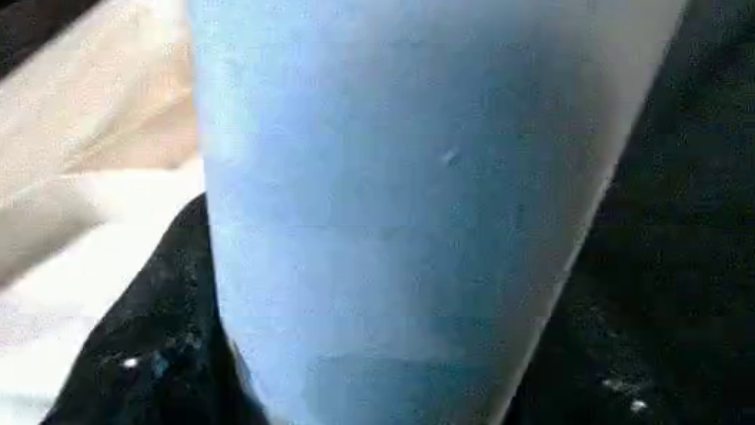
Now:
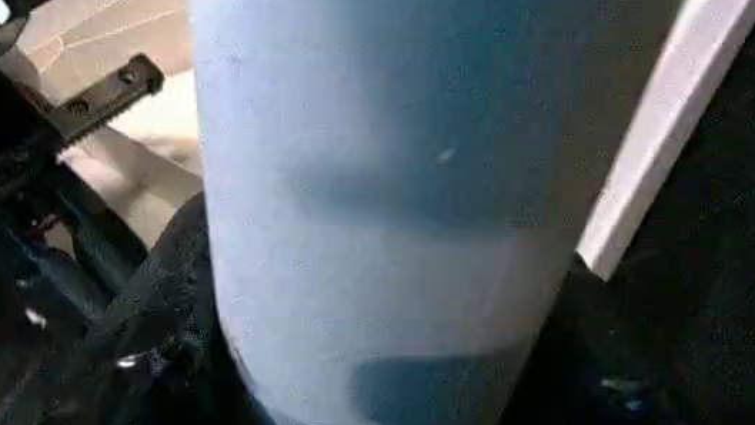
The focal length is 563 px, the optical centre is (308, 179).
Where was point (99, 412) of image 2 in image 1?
on the gripper
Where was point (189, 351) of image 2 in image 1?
on the gripper
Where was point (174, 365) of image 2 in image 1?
on the gripper
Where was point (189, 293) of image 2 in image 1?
on the gripper
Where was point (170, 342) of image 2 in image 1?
on the gripper
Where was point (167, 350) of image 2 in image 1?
on the gripper
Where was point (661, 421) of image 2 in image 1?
on the gripper
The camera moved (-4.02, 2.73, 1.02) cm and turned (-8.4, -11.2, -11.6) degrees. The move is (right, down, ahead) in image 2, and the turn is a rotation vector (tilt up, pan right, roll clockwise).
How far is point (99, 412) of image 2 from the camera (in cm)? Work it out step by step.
Same point in image 1: it moves with the camera, so can't triangulate
Depth by eye ≈ 5.8 cm
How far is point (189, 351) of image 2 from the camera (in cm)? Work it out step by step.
Same point in image 1: it moves with the camera, so can't triangulate
Depth by eye ≈ 6.6 cm
